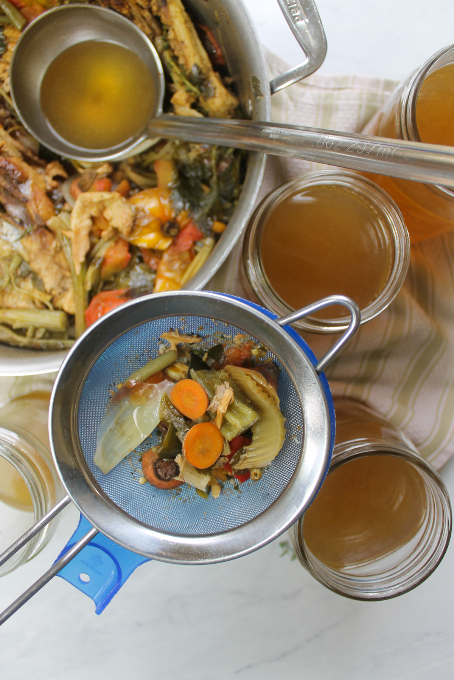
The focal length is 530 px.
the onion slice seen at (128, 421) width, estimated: 2.8 centimeters.
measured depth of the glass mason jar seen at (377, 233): 30.1 centimeters.
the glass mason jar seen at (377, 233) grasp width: 9.7 centimeters.
